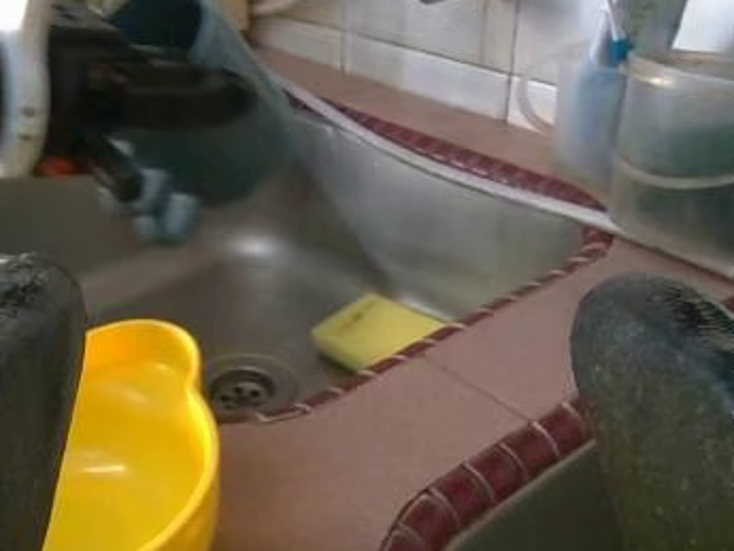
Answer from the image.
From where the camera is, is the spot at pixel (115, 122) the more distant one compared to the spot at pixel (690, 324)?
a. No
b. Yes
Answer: b.
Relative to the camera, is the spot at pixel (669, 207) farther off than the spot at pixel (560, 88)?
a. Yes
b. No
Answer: b.
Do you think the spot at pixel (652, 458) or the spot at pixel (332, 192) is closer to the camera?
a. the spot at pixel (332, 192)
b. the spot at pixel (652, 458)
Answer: b.
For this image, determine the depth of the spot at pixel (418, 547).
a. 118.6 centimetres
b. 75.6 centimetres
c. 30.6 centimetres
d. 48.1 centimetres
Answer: c.
